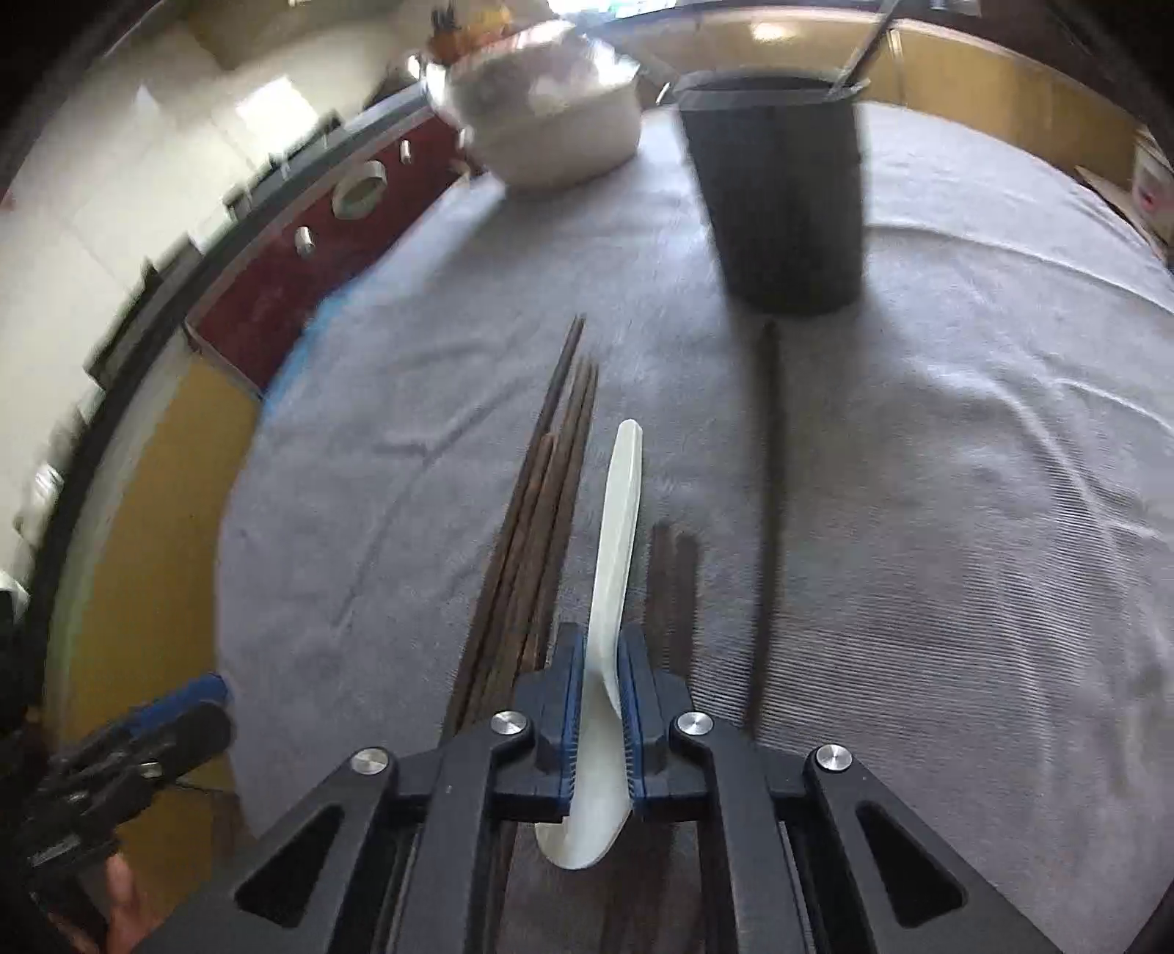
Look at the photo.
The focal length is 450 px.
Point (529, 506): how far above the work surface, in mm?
Its height is 0 millimetres.
